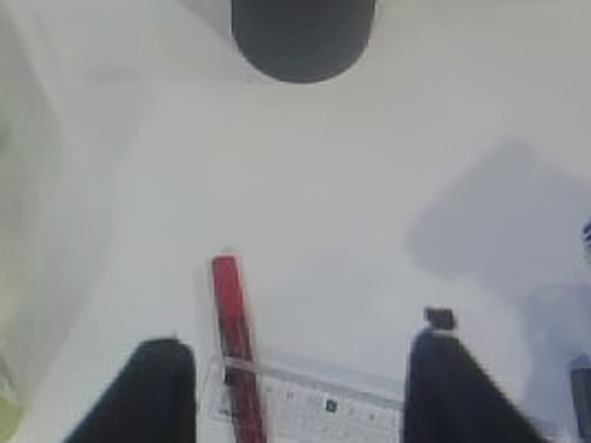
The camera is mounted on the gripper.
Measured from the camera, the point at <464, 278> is 22.2 in away.
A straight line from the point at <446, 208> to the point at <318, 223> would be 2.7 in long.
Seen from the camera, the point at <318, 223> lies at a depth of 22.5 in.
